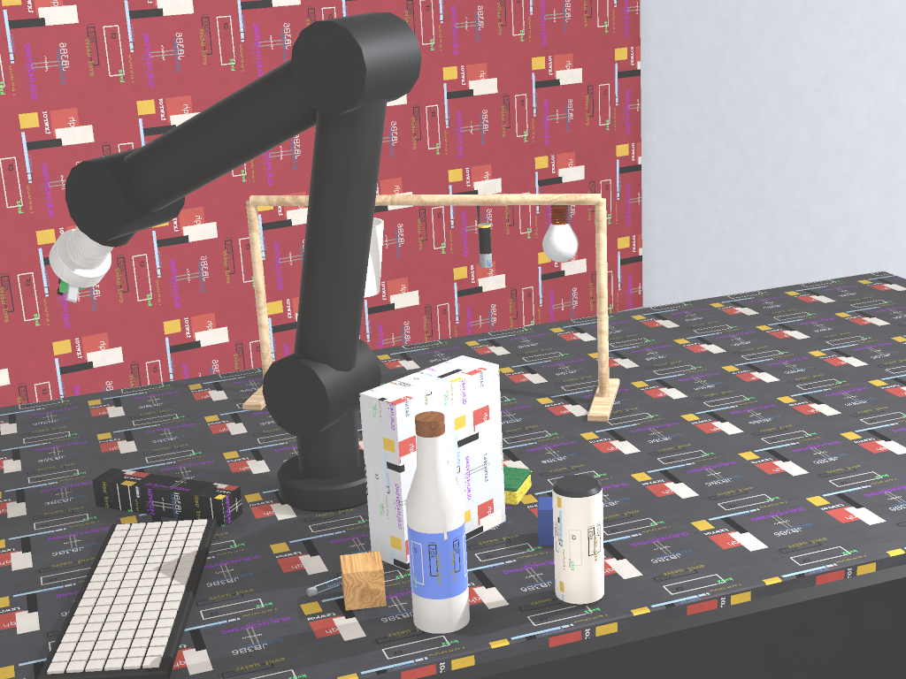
The distance from the camera to the bottle seen at column 436, row 534 is 137 cm.
The distance separating point column 199, row 528 and the can seen at column 578, row 539 is roughly 50 cm.
From the lens, the bulb seen at column 560, row 236 is about 195 cm away.
Between point column 199, row 528 and the can seen at column 578, row 539, the more distant from the lens is point column 199, row 528.
In the real scene, the bottle seen at column 436, row 534 and point column 591, row 567 are separated by 18 cm, point to point.
The scene depth at point column 591, row 567 is 143 cm.
Measured from the camera, the farther of the block seen at column 363, row 580 and point column 113, row 202 is point column 113, row 202.
A string stretched from the bulb seen at column 560, row 236 to the block seen at column 363, row 580 would measure 69 cm.
